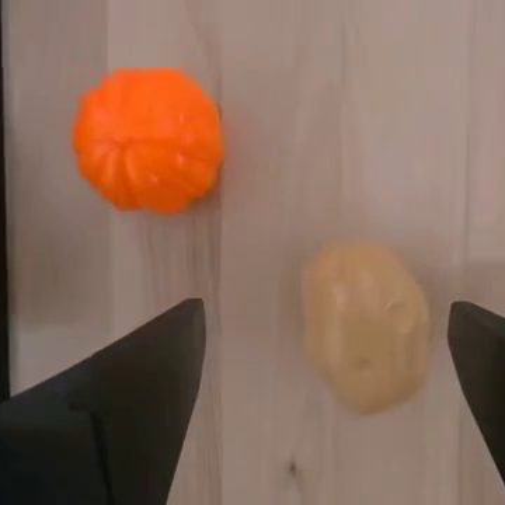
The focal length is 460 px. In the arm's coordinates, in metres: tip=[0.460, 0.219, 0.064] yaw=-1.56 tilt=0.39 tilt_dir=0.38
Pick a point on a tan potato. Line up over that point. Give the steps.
Tan potato: pixel (366, 323)
Spot straight below the gripper: (341, 305)
Gap right in the picture ≈ 0.008 m
Gap up in the picture ≈ -0.005 m
Picture right, in the arm's axes = (cos(yaw), sin(yaw)) = (cos(-1.56), sin(-1.56)) = (0.011, -1.000)
Picture up, in the arm's axes = (-sin(yaw), cos(yaw)) = (1.000, 0.011)
Move = gap right × picture right + gap up × picture up = 0.008 × (0.011, -1.000) + (-0.005) × (1.000, 0.011) = (-0.005, -0.008) m
New position = tip + move = (0.460, 0.219) + (-0.005, -0.008) = (0.455, 0.211) m
Distance to move = √((-0.005)² + (-0.008)²) = 0.009 m
Already lined up (within 0.02 m)? 0.009 < 0.02, so yes
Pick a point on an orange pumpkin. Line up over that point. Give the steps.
Orange pumpkin: pixel (147, 138)
Spot straight below the gripper: (341, 305)
Gap right in the picture ≈ -0.062 m
Gap up in the picture ≈ 0.055 m
Picture right, in the arm's axes = (cos(yaw), sin(yaw)) = (cos(-1.56), sin(-1.56)) = (0.011, -1.000)
Picture up, in the arm's axes = (-sin(yaw), cos(yaw)) = (1.000, 0.011)
Move = gap right × picture right + gap up × picture up = -0.062 × (0.011, -1.000) + 0.055 × (1.000, 0.011) = (0.054, 0.063) m
New position = tip + move = (0.460, 0.219) + (0.054, 0.063) = (0.514, 0.282) m
Distance to move = √(0.054² + 0.063²) = 0.083 m
Already lined up (within 0.02 m)? 0.083 ≥ 0.02, so no
